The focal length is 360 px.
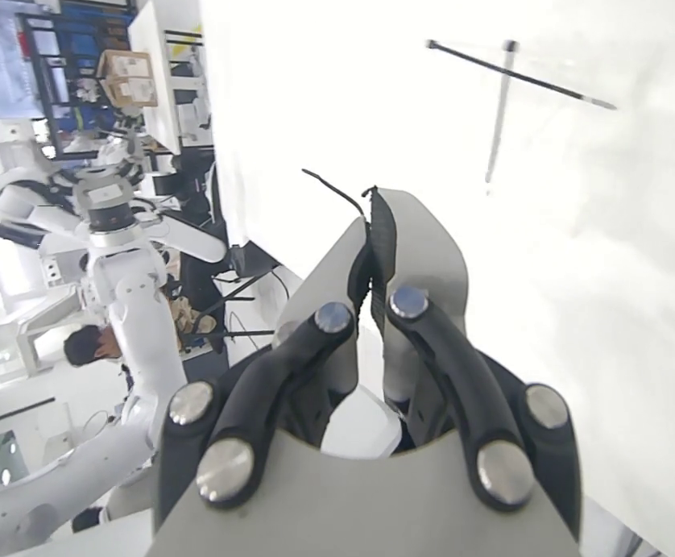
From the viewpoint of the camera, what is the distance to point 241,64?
0.559m

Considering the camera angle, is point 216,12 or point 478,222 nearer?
point 478,222

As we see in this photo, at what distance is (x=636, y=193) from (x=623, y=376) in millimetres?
98

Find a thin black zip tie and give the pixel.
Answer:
(335, 189)

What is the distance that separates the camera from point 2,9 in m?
3.274

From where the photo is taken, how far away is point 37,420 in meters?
4.459

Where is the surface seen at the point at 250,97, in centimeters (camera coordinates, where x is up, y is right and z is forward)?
(29.4, -13.8, 56.4)

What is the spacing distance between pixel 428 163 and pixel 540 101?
0.104 metres

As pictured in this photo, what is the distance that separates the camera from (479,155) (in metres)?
0.222

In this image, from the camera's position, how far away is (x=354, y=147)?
0.356m

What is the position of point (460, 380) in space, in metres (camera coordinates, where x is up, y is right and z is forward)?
(-0.019, 0.024, 0.071)

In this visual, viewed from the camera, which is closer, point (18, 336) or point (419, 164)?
point (419, 164)

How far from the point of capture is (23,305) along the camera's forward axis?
15.099ft

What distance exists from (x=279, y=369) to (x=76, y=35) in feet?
14.634

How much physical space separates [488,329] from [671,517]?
0.128m

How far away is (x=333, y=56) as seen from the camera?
341mm

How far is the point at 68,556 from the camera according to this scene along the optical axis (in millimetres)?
485

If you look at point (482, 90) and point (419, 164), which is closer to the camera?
point (482, 90)
